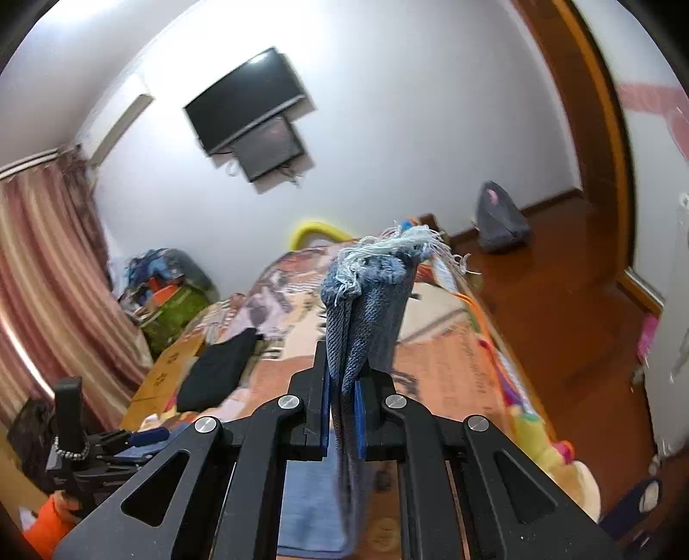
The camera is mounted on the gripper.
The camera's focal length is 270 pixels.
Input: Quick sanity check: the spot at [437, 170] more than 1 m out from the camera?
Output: yes
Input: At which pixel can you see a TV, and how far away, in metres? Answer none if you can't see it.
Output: [246, 104], 1.32 m
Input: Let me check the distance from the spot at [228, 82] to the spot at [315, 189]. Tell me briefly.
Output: About 0.98 m.
